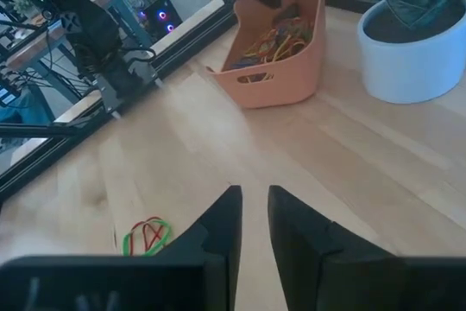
How do I get my jaws over to the shallow orange plastic bin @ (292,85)? Need all three directions. Tell me briefly.
That's 6.5 cm right, 1.4 cm up and 25.4 cm forward.

Is the gripper to the left of the white plant pot @ (412,70) in the image? Yes or no?
yes

How far forward of the tool tip is the white plant pot @ (412,70), along the tool axis? Tell me briefly.
Looks like 17.6 cm.

